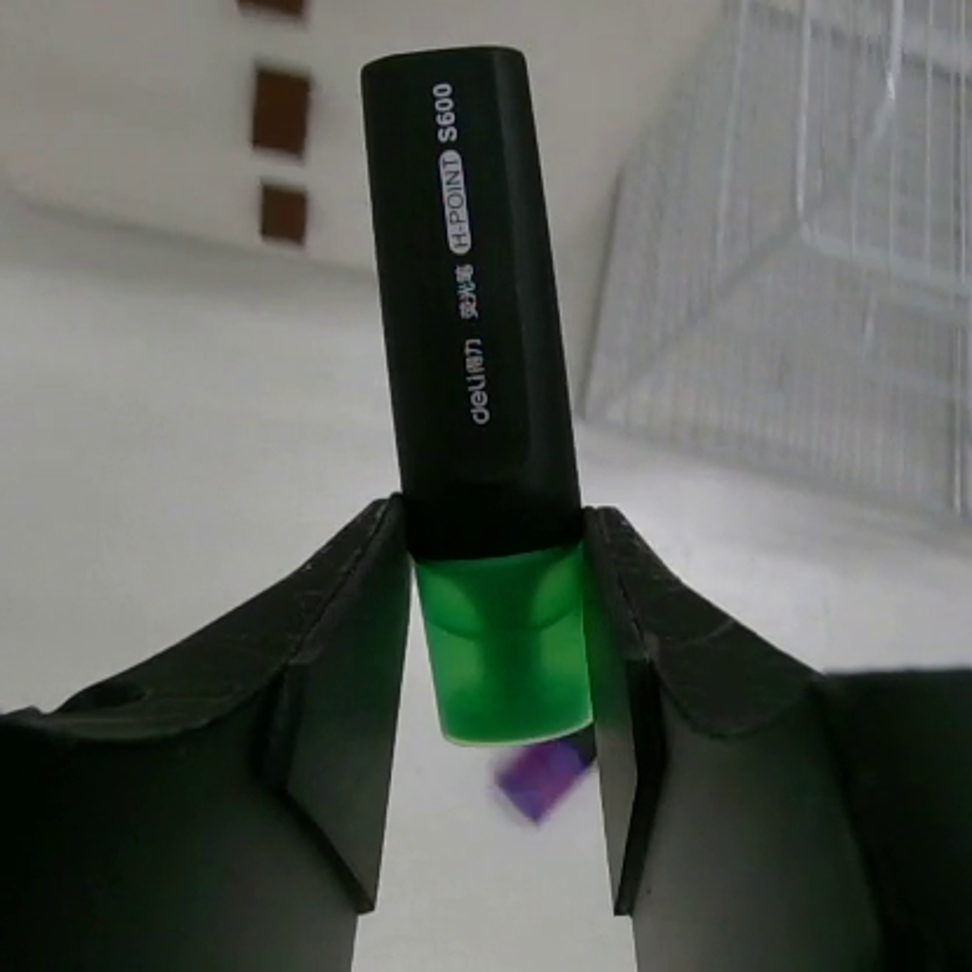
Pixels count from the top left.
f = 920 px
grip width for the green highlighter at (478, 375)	1 inch
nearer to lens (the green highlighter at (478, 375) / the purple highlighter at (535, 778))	the green highlighter
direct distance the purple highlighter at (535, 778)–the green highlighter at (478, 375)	12 inches
